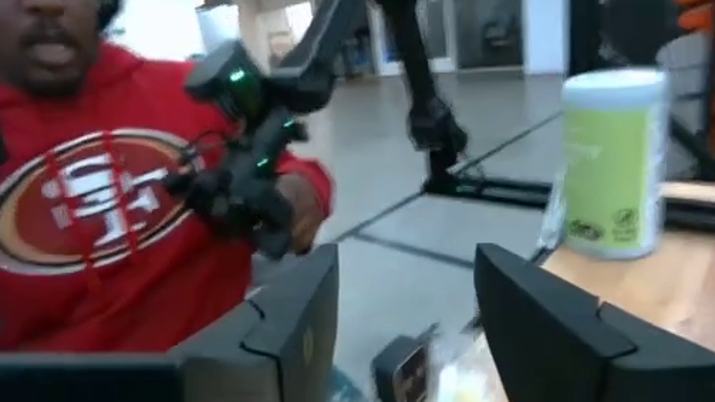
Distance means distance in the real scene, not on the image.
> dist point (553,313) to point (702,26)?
Around 264.2 centimetres
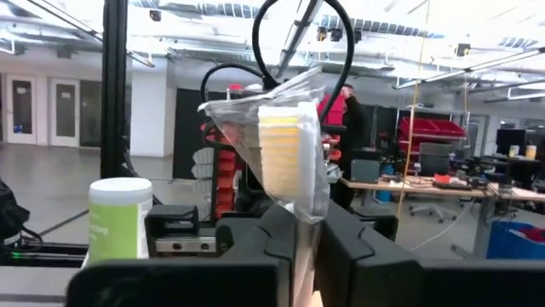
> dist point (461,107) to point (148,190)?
Around 560.3 centimetres
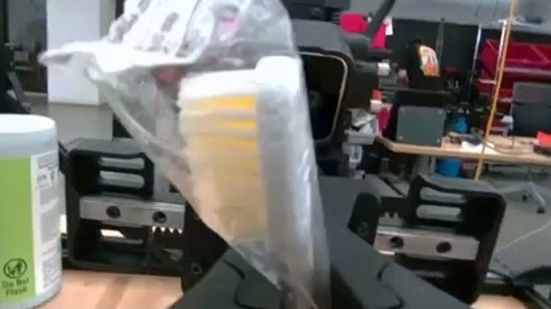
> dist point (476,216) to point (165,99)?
Around 17.0 centimetres
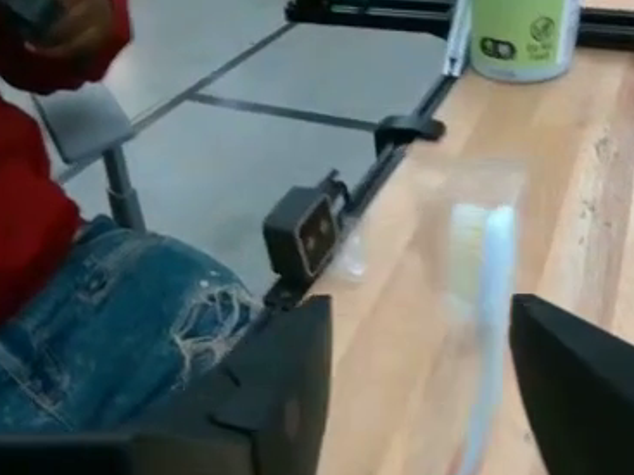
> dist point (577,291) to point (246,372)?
Around 31.1 centimetres
